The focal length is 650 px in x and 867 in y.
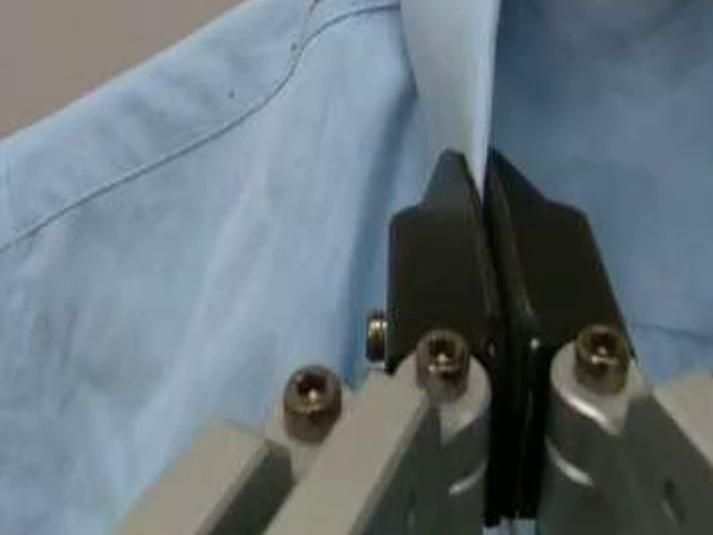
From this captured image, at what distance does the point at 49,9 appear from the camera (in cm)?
51.4

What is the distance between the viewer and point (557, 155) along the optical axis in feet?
0.581

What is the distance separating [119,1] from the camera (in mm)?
539

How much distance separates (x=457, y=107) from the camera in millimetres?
142

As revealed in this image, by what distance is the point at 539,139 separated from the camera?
0.579ft

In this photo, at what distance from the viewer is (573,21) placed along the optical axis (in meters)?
0.168

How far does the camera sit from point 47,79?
0.522m
